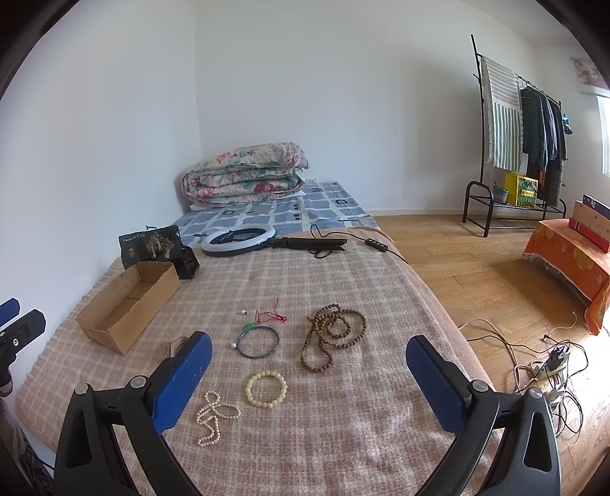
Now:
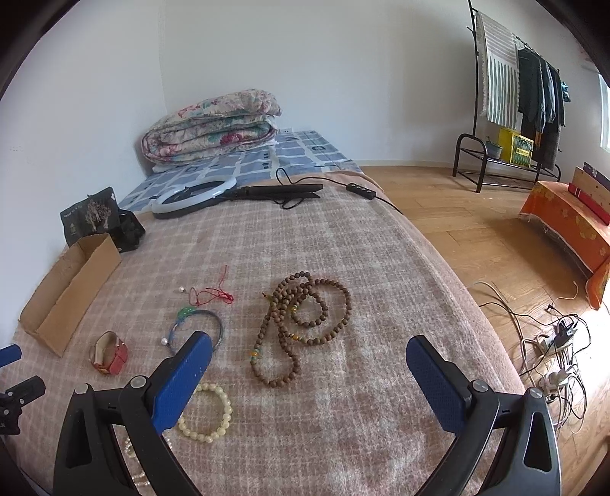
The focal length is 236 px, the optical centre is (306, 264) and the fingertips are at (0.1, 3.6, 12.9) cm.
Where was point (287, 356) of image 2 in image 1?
[324, 354]
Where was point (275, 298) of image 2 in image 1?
[316, 319]
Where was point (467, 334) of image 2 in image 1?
[444, 345]
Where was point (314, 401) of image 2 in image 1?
[342, 380]
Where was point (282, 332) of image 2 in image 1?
[321, 340]
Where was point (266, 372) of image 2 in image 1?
[310, 364]
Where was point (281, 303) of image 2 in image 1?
[320, 322]
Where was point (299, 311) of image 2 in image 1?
[332, 328]
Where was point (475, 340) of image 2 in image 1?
[451, 350]
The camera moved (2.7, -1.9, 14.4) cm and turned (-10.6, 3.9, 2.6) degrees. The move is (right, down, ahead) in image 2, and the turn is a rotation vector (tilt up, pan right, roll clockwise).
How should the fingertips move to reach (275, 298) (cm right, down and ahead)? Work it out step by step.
In image 1: (316, 319)
Lens distortion: small
Corrected for the turn = (316, 319) rotated by (10.6, -3.9, -2.6) degrees = (301, 274)
Parallax in x = 301 − 275 = 26 px
Pixels from centre = 301 − 306 = -5 px
Depth = (focal length × move right − pixels from centre × move ahead) / parallax = (236 × 2.7 − (-5) × 14.4) / 26 = (637.2 − (-72)) / 26 = 709.2 / 26 = 27.3 cm
Right of the camera = (x − centre x) × depth / focal length = (275 − 306) × 27.3 / 236 = -3.6 cm
Down from the camera = (y − centre y) × depth / focal length = (298 − 264) × 27.3 / 236 = 3.9 cm
Offset = (right, down, depth) − fingertips = (-3.6, 3.9, 27.3) − (0.1, 3.6, 12.9) = (-3.7, 0.3, 14.4) cm
Between the fingers? no
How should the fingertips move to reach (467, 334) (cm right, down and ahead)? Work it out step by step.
In image 1: (444, 345)
Lens distortion: large, but it mostly cancels out here
Corrected for the turn = (444, 345) rotated by (10.6, -3.9, -2.6) degrees = (420, 291)
Parallax in x = 420 − 467 = -47 px
Pixels from centre = 420 − 306 = 114 px
Depth = (focal length × move right − pixels from centre × move ahead) / parallax = (236 × 2.7 − 114 × 14.4) / (-47) = (637.2 − 1641.6) / (-47) = -1004.4 / (-47) = 21.4 cm
Right of the camera ≈ 18.4 cm
Down from the camera ≈ 7.9 cm
Offset = (right, down, depth) − fingertips = (18.4, 7.9, 21.4) − (0.1, 3.6, 12.9) = (18.3, 4.3, 8.5) cm
Between the fingers? no
